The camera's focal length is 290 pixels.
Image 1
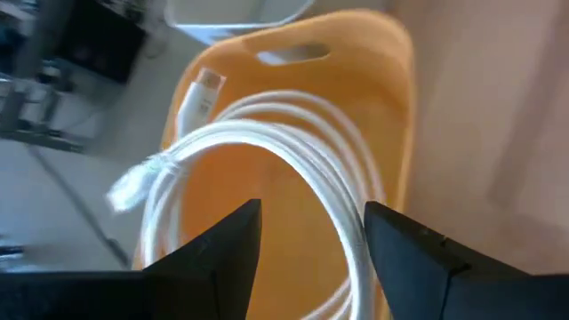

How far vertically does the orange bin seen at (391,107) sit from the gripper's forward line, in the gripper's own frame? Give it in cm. You need 2.7 centimetres up.
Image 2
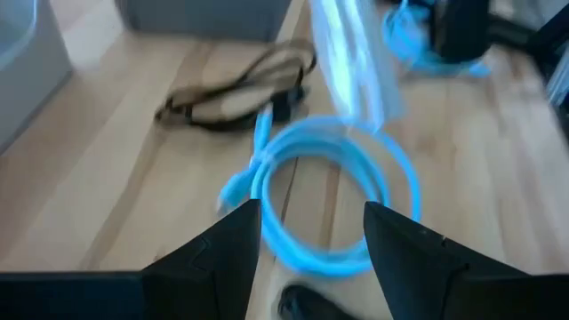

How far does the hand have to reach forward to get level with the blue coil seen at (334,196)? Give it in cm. Close to 14.9 centimetres.
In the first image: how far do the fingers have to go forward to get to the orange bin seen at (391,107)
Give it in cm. I'd say 8.1 centimetres.
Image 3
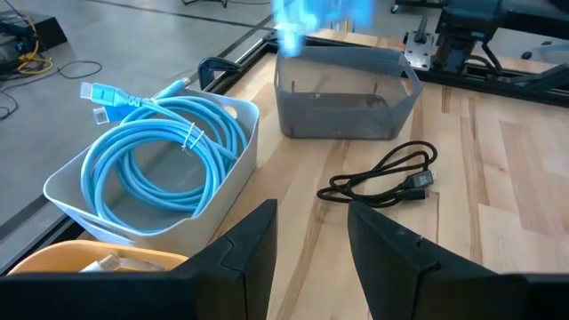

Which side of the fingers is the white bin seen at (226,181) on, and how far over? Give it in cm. Just about 7.3 centimetres to the left.
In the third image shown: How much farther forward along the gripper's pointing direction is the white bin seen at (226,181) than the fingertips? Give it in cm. Roughly 17.6 centimetres ahead of the tips.
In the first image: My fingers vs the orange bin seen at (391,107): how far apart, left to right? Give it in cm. It comes to 5.4 centimetres to the right.
